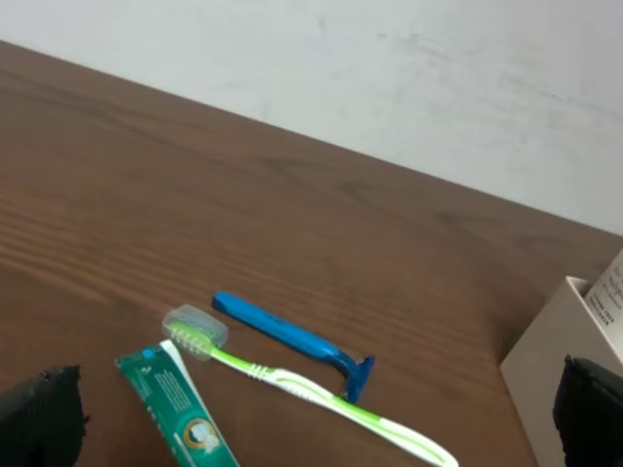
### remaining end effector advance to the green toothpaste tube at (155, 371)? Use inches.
Approx. 5.3 inches.

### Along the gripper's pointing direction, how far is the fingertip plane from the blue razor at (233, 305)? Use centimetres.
Approx. 19.7 centimetres.

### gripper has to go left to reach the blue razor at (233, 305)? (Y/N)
Y.

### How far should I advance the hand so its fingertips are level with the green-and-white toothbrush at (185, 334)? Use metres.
Approx. 0.163 metres.

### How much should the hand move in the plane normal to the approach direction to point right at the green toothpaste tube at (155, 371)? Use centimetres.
8.4 centimetres to the left, 12.4 centimetres down.

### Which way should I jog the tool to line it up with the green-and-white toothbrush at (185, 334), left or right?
Left.

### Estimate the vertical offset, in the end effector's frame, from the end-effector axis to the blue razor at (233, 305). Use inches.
5.0 inches down.

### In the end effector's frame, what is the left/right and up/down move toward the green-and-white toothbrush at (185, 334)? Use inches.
2.9 inches to the left, 4.9 inches down.

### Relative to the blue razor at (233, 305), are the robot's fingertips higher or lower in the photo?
Lower.

